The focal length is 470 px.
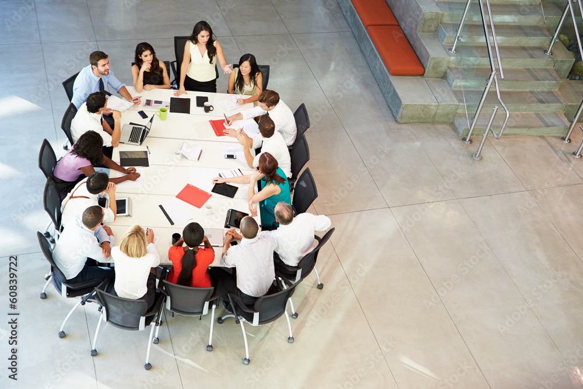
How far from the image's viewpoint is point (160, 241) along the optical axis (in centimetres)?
402

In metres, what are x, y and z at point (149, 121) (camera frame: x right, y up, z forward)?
(-1.53, 0.79, 5.10)

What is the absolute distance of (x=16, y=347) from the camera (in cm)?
401

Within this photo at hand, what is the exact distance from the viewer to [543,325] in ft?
16.1

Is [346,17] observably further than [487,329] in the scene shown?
Yes

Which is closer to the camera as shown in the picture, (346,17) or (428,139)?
(428,139)

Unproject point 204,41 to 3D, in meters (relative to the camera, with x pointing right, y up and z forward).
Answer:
(-1.03, 1.82, 5.67)

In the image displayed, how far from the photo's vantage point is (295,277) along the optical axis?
174 inches

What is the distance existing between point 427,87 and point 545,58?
1.84 metres

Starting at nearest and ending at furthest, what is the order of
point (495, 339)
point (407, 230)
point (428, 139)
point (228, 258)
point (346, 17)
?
point (228, 258)
point (495, 339)
point (407, 230)
point (428, 139)
point (346, 17)

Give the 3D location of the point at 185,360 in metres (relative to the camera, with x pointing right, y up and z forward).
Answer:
(-0.93, -1.46, 4.16)

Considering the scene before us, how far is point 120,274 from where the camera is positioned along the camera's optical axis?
11.9 feet

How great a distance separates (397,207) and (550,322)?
203 cm

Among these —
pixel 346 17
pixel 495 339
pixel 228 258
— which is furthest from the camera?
pixel 346 17

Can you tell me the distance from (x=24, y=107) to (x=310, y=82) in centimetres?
396

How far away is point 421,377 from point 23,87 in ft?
19.7

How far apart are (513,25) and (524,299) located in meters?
4.33

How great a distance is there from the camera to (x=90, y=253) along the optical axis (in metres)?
3.73

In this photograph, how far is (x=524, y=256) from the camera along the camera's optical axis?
5.50 metres

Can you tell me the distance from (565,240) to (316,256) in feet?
11.0

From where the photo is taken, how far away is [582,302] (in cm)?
514

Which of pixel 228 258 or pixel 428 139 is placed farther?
pixel 428 139

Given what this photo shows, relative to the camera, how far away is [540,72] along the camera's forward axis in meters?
7.09
